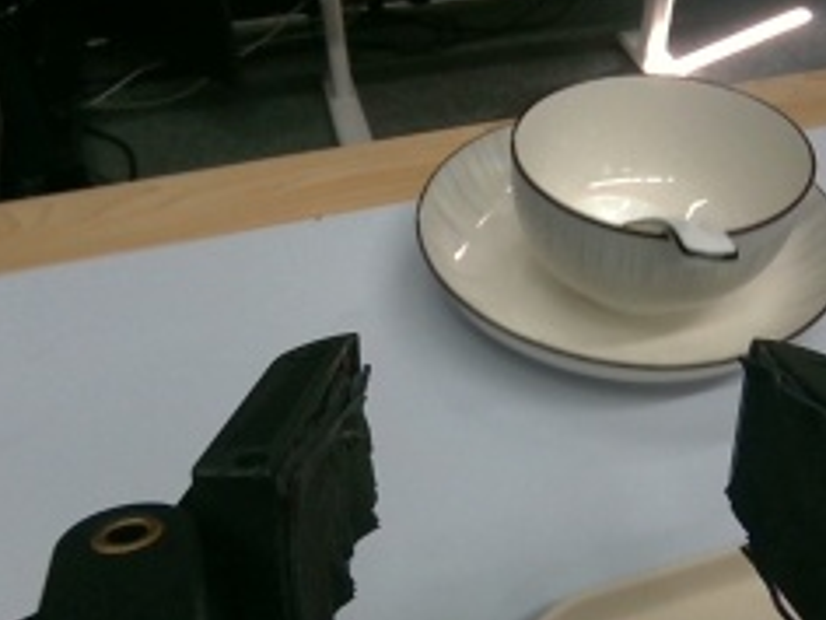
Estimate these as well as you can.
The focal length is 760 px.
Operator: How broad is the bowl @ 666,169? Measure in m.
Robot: 0.108 metres
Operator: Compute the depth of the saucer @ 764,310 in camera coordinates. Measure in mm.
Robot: 310 millimetres
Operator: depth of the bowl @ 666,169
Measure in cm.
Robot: 33.5 centimetres
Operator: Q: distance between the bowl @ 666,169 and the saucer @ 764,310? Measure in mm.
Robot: 76 millimetres
